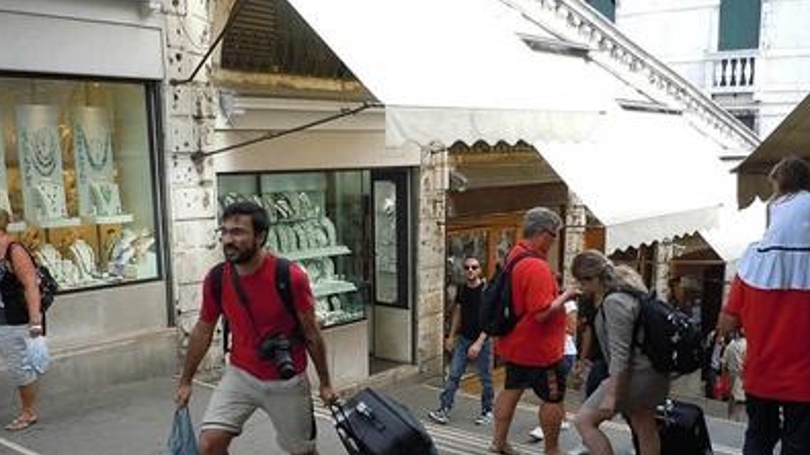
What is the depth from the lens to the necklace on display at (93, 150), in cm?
763.7
